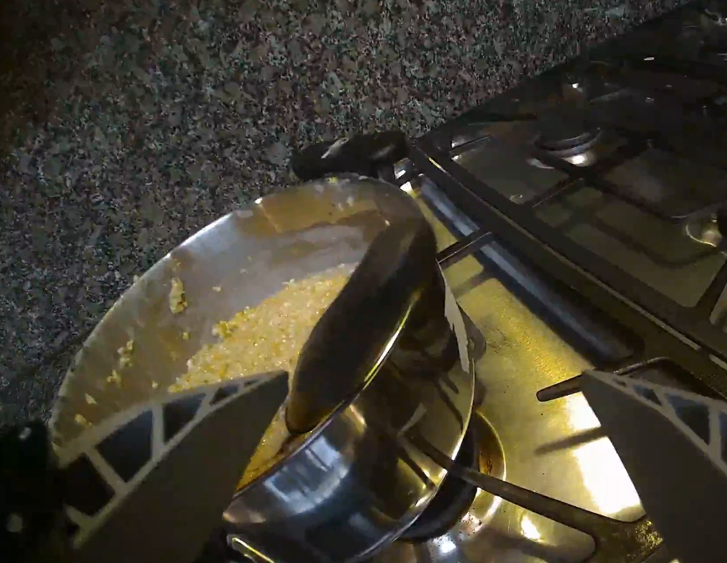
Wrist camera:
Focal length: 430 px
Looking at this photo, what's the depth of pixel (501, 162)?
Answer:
roughly 0.42 meters
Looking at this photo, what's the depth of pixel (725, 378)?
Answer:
roughly 0.17 meters
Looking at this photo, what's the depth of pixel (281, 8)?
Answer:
roughly 0.47 meters
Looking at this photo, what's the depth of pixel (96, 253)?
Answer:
roughly 0.56 meters
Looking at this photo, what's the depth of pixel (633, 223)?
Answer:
roughly 0.32 meters
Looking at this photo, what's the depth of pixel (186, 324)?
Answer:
roughly 0.29 meters
